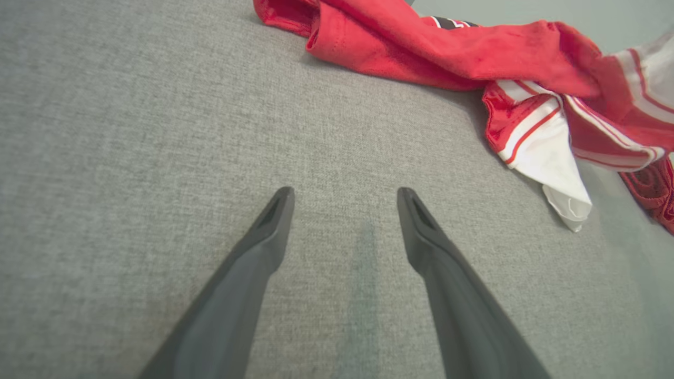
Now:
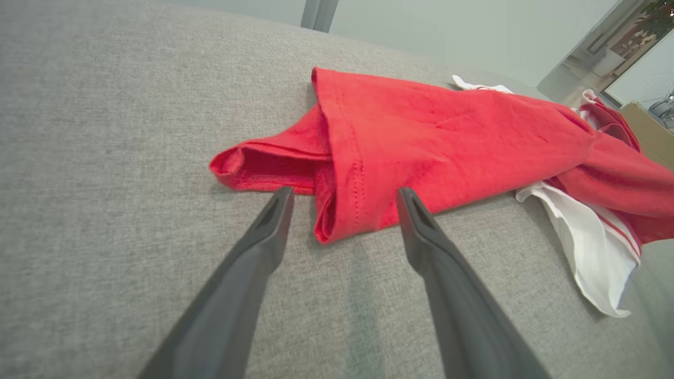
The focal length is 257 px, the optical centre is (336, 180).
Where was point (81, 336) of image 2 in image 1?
[278, 113]
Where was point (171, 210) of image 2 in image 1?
[327, 72]
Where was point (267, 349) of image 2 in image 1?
[383, 168]
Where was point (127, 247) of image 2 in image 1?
[303, 80]
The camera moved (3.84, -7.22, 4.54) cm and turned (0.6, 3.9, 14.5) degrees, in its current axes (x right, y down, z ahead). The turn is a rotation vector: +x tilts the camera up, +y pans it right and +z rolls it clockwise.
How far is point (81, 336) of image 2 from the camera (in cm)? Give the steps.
In image 1: (278, 113)
Lens distortion: too large to triangulate
Estimated depth ≈ 7.6 cm
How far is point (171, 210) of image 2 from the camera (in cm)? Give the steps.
In image 1: (327, 72)
Lens distortion: small
Corrected for the turn = (327, 72) rotated by (-0.6, -3.9, -14.5) degrees = (283, 82)
Disparity in y = 82 - 210 = -128 px
Pixels from centre = 82 - 180 = -98 px
Depth = (focal length · move down - pixels from centre · move ahead) / disparity = (257 · (-7.22) - (-98) · 4.54) / (-128) = (-1855.54 - (-444.92)) / (-128) = -1410.62 / (-128) = 11.0 cm
